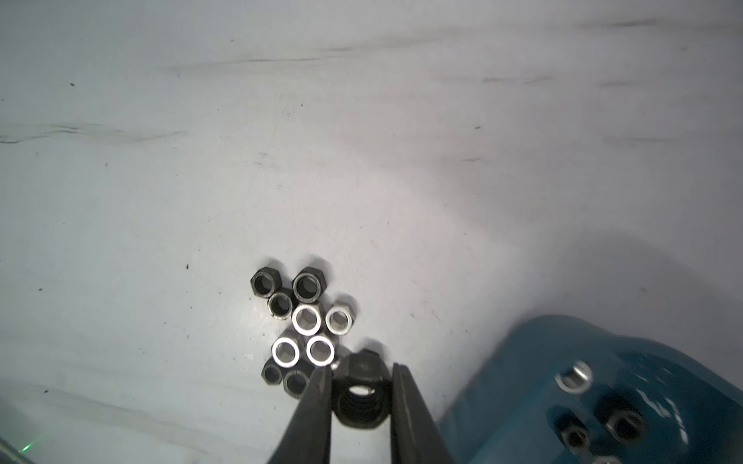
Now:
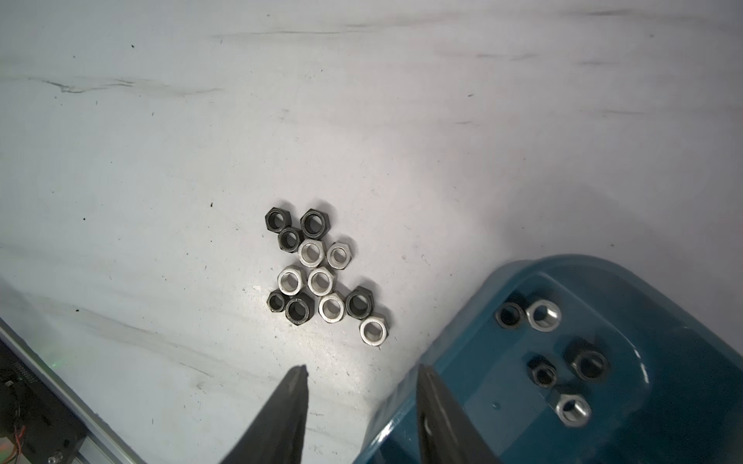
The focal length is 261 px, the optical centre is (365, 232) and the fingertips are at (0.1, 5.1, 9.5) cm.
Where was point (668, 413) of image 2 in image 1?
out of view
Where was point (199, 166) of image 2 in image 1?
[167, 222]
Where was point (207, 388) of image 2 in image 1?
out of view
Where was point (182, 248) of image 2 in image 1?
[158, 317]
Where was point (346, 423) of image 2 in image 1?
out of view
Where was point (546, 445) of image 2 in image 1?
out of view
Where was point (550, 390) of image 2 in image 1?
[582, 451]
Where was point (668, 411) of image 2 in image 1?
out of view
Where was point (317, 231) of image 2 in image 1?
[312, 293]
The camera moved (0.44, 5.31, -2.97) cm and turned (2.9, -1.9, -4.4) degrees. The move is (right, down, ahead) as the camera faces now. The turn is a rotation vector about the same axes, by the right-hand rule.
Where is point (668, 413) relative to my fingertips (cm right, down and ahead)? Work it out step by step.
In image 1: out of view, so can't triangulate
Depth ~ 18.8 cm
Right of the camera ~ 22.0 cm
Down from the camera ~ 12.2 cm
Offset = (right, down, depth) - fingertips = (22.0, 12.2, 18.8) - (0.1, 5.1, 9.5) = (21.9, 7.1, 9.3) cm
Between the fingers? no
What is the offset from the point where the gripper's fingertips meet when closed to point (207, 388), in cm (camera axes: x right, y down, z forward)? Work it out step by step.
In image 1: out of view, so can't triangulate
Depth ~ 26.2 cm
Right of the camera ~ -15.9 cm
Down from the camera ~ 14.7 cm
Offset = (right, down, depth) - fingertips = (-15.9, 14.7, 26.2) - (0.1, 5.1, 9.5) = (-16.0, 9.6, 16.7) cm
Between the fingers? no
